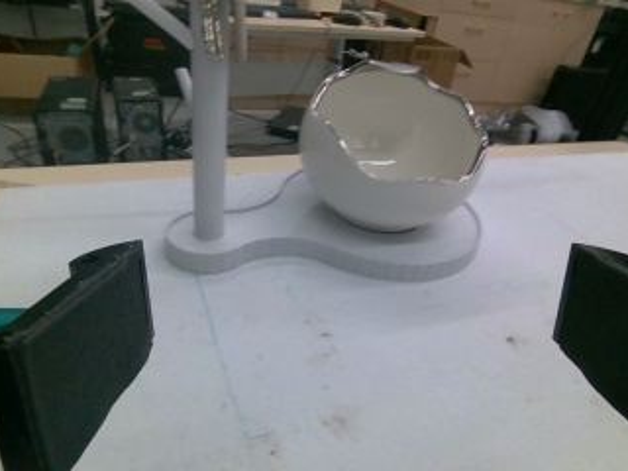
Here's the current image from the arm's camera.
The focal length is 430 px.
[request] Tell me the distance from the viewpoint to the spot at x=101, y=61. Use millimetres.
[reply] 2422 mm
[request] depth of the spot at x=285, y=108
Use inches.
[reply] 98.3 in
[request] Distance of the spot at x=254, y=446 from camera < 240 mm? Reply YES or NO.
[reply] YES
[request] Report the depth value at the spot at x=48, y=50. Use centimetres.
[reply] 214.3 cm
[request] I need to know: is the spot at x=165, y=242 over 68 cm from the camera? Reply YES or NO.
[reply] NO
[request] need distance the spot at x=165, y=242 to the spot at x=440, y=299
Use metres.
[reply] 0.188 m
